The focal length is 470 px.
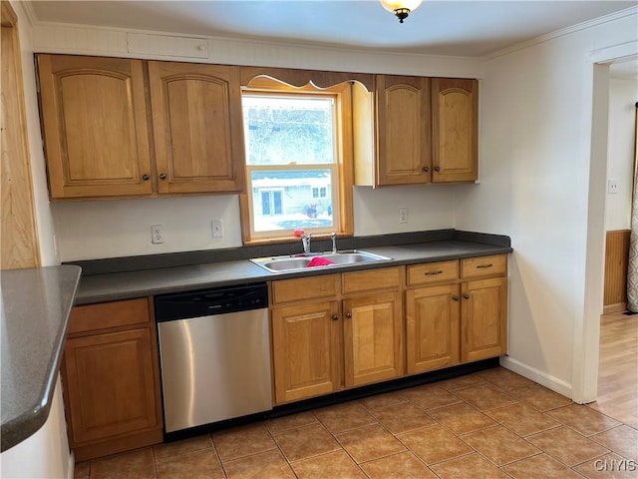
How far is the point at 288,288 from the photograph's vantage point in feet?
8.73

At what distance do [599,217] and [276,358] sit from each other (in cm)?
207

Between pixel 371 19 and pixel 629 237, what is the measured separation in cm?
358

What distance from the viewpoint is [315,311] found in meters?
2.75

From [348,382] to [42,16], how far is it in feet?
8.42

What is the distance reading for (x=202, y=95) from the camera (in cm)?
269

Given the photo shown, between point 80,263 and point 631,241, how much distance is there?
4682mm

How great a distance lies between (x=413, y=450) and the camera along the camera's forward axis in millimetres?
2396

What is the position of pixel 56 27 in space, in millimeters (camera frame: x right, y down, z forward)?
(-1334, -1076, 2373)

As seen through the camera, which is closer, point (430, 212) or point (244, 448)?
point (244, 448)

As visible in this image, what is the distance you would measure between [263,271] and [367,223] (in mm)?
1117

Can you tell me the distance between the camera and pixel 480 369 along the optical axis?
11.1 feet

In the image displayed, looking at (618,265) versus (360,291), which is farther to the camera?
(618,265)

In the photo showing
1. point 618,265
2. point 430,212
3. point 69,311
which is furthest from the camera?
point 618,265

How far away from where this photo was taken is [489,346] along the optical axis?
10.9 feet

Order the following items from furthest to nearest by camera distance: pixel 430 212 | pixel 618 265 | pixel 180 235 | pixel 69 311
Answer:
pixel 618 265 > pixel 430 212 > pixel 180 235 > pixel 69 311

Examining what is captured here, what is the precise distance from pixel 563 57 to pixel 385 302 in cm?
183

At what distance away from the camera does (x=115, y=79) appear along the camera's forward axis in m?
2.50

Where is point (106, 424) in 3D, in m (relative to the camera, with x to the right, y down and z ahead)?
(-1.08, 0.94, 2.37)

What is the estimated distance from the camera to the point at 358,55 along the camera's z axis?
10.1ft

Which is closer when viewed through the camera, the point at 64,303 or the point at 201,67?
the point at 64,303

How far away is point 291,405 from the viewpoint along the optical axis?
2824 mm

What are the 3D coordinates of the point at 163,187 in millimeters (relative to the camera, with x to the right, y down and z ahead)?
(-879, -297, 2648)
